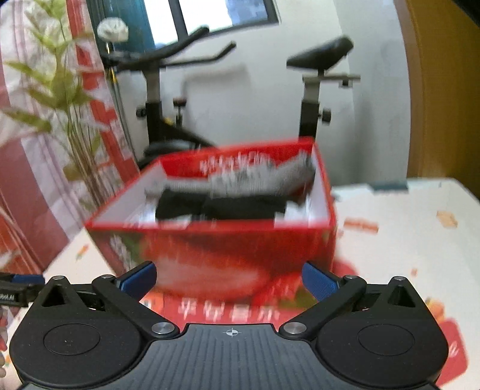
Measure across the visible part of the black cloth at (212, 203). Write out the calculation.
True size ≈ 17.5 cm
Endpoints: (158, 204), (286, 203)
Size in pixels = √((286 − 158)² + (204 − 203)²) = 128 px
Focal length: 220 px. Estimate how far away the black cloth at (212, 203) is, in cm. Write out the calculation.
Distance = focal length × true size ÷ size in pixels = 220 × 17.5 ÷ 128 = 30.1 cm
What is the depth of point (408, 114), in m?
0.398
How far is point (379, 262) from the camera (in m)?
0.255
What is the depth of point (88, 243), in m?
0.475
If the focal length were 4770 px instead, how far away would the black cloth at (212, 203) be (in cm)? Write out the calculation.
Distance = focal length × true size ÷ size in pixels = 4770 × 17.5 ÷ 128 = 652.1 cm
